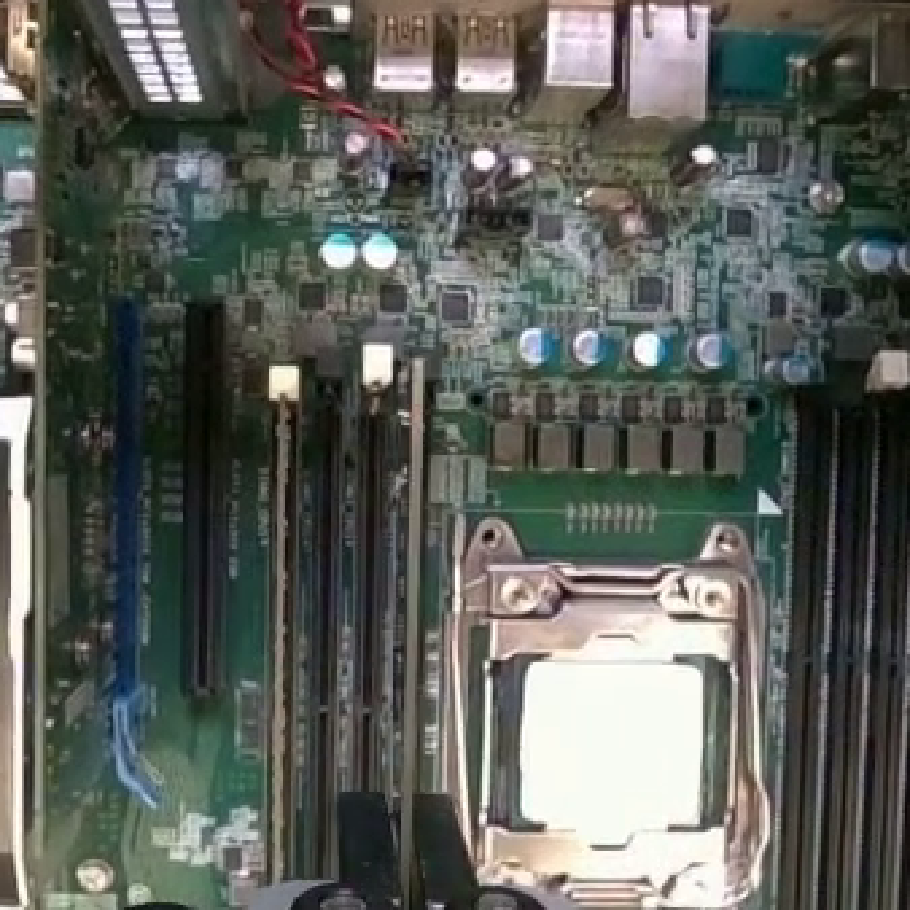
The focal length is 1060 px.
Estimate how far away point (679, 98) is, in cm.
21.8
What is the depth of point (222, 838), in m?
0.25
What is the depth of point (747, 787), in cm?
25.4
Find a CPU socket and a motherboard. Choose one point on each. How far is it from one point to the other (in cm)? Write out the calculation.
CPU socket: pixel (607, 679), depth ≈ 24.7 cm
Motherboard: pixel (111, 491), depth ≈ 23.0 cm
Gap in the image plane ≈ 12.0 cm
Depth gap = 24.7 - 23.0 = 1.7 cm
Straight-line distance = √(gap in the image plane² + depth gap²) = √(12.0² + 1.7²) = 12.1 cm
